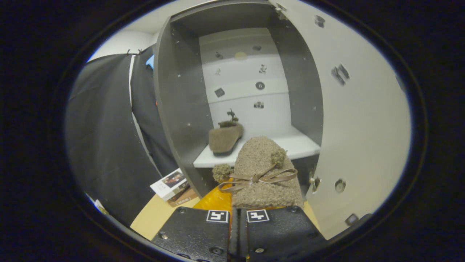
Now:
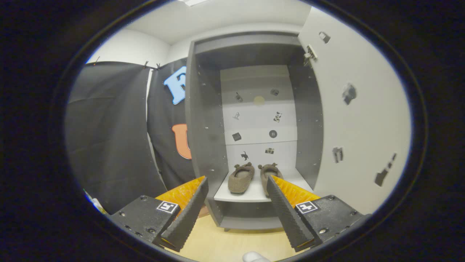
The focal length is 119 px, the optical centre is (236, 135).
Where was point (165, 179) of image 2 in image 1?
[156, 161]
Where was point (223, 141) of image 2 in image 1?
[205, 99]
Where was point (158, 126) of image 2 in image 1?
[142, 104]
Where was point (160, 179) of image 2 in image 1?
[150, 162]
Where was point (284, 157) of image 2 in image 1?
[277, 112]
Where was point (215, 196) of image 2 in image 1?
[195, 162]
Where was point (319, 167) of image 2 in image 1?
[321, 109]
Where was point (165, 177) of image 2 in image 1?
[156, 158]
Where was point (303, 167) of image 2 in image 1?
[300, 122]
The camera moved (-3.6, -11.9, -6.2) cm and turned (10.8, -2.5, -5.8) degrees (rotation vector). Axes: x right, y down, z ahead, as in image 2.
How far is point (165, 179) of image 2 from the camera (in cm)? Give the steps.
Match in image 1: (156, 161)
Lens distortion: too large to triangulate
Depth ≈ 86.8 cm
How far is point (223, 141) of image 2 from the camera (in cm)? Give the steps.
Match in image 1: (205, 99)
Lens distortion: too large to triangulate
Depth ≈ 54.7 cm
